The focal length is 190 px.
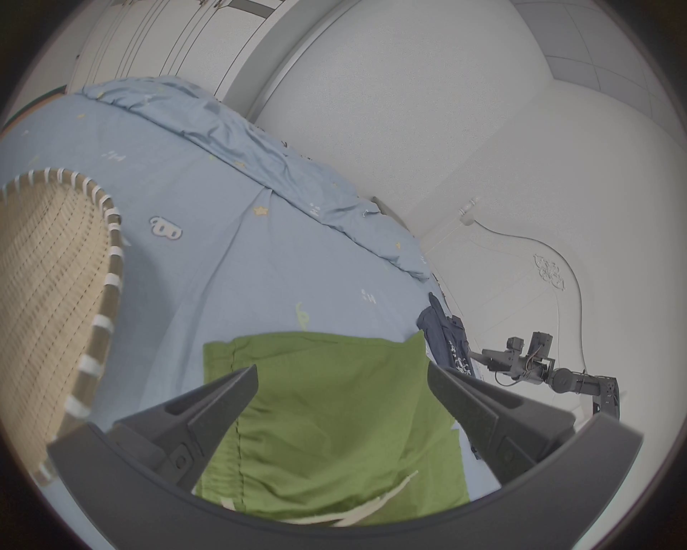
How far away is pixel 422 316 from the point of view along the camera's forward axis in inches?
22.48

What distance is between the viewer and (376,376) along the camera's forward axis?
0.871 feet

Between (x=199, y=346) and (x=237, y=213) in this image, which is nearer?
(x=199, y=346)

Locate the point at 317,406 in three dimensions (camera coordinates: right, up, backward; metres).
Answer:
(-0.029, -0.146, -0.180)

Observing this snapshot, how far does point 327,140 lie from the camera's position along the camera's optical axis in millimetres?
1210

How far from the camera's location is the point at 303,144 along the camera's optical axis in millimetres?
1206

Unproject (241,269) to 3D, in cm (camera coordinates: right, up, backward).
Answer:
(-14.4, 0.8, -24.2)

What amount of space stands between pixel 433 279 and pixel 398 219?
31.19 inches

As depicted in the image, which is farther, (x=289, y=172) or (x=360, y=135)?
(x=360, y=135)

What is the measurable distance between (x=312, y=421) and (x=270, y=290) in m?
0.18

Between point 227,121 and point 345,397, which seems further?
point 227,121

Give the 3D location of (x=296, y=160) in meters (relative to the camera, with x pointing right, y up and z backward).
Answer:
(-0.158, 0.384, -0.553)

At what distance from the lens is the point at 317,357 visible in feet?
0.75

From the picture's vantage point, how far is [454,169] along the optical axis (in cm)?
142.8

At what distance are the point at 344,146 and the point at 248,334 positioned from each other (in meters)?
1.50

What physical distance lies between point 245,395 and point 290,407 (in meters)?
0.12

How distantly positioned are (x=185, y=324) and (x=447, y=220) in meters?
1.52

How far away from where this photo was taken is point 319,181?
1.834 ft

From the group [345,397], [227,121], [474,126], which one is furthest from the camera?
[474,126]

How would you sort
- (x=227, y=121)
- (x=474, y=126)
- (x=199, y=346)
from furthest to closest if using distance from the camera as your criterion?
(x=474, y=126) → (x=227, y=121) → (x=199, y=346)

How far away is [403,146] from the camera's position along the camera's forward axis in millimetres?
1276

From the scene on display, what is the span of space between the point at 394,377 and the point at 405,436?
0.324 ft

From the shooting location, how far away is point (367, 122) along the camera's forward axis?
3.727 ft
